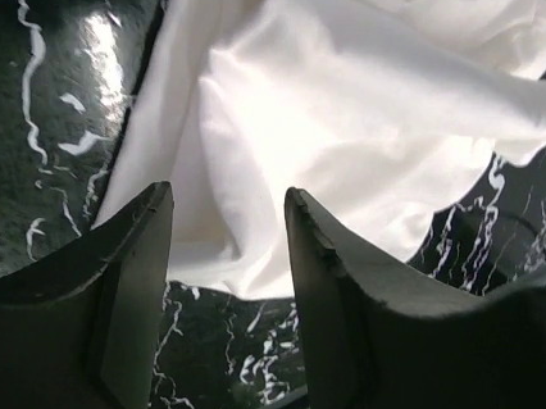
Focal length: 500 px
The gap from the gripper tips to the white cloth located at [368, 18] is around ninety-nine millimetres.
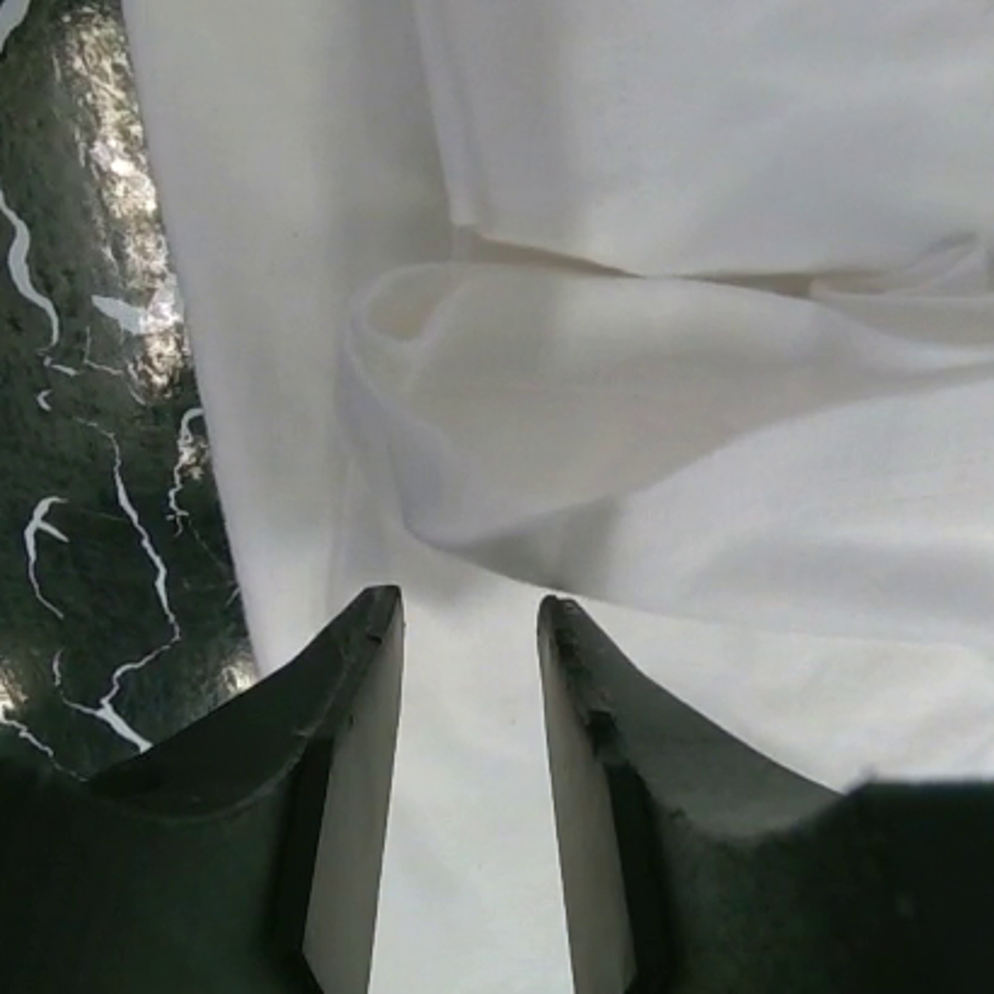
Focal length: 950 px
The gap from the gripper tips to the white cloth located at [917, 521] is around seventy-five millimetres.
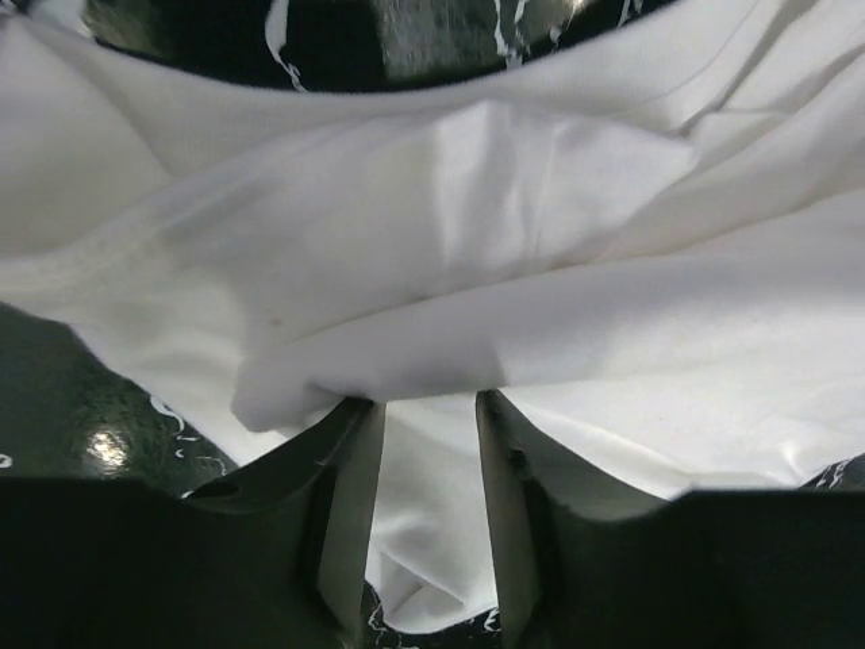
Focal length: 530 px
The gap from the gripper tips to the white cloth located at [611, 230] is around sixty-six millimetres.
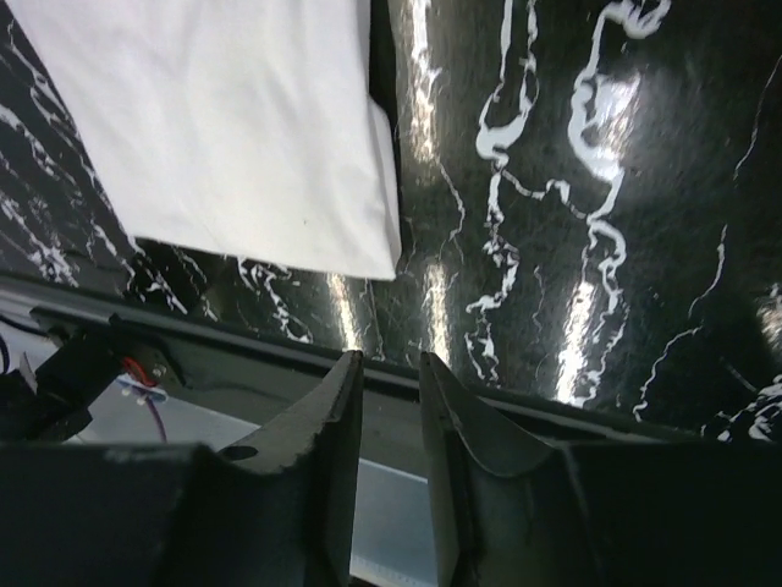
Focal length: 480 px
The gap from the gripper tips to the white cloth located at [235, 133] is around one hundred fifty-four millimetres.
